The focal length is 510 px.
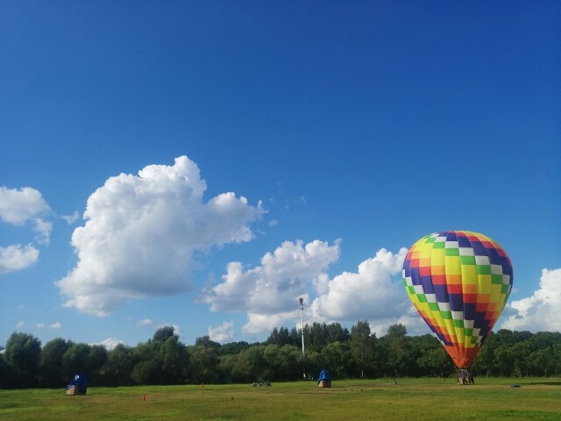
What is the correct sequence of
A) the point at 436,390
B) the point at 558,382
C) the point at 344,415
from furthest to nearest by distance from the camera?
the point at 558,382 → the point at 436,390 → the point at 344,415

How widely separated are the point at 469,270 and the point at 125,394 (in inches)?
1520

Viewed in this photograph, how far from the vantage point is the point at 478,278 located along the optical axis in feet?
176

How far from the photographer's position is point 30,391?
216 ft

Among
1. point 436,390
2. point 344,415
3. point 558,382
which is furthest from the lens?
point 558,382

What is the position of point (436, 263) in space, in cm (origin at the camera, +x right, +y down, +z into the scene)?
(1693, 574, 5525)

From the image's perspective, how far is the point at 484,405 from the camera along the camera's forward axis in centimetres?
3300

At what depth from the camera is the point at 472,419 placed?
2548 centimetres

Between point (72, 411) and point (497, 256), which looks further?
point (497, 256)

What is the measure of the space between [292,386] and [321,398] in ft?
99.1

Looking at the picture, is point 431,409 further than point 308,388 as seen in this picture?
No

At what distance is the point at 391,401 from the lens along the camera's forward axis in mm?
37906

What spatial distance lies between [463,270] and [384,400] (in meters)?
20.4

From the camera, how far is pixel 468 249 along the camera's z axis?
54938 millimetres

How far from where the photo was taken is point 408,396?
144 ft

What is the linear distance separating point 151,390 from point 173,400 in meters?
21.6

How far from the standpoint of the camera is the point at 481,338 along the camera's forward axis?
56.4 metres

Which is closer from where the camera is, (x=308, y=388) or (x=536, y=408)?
(x=536, y=408)

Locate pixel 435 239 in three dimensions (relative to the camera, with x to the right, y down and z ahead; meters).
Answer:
(17.55, 3.23, 57.91)

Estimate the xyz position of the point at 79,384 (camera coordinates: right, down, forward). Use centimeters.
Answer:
(-2089, 1807, 5303)

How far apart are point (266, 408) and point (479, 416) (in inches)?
520

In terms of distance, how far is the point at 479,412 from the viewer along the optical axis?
28625 mm

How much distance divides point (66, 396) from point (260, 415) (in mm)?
31309
